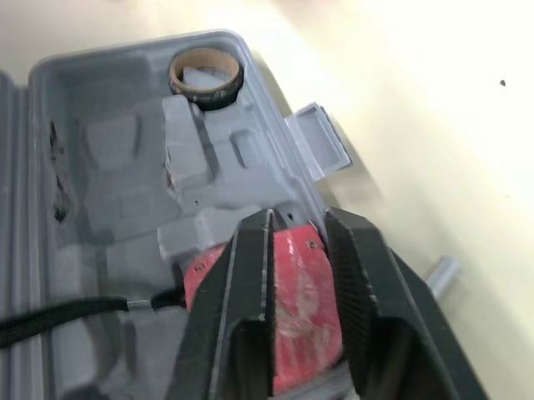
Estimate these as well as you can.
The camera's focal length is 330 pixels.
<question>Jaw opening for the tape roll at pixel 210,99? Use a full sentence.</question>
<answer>A grasp on the tape roll at pixel 210,99 requires a jaw opening of about 4.1 cm.</answer>
